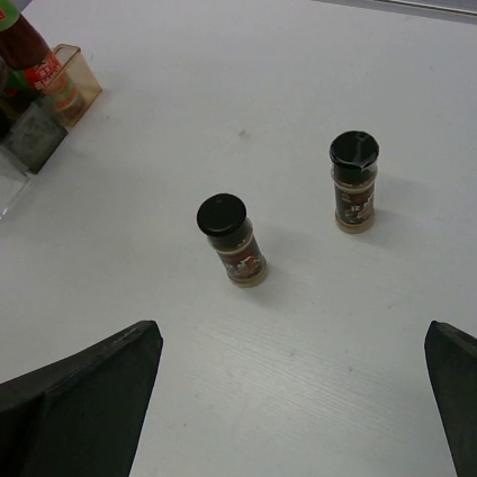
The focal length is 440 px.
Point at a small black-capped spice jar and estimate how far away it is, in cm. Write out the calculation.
Location: (222, 219)
Opposite edges: (216, 251), (253, 229)
Span in pixels = sqrt((253 - 216)**2 + (251 - 229)**2) = 43 px
Real span ~ 3.6 cm
Depth = focal length * real span / span in pixels = 440 * 3.6 / 43 = 36.8 cm
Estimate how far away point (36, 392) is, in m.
0.09
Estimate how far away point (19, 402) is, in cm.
8.0
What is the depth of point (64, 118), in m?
0.56
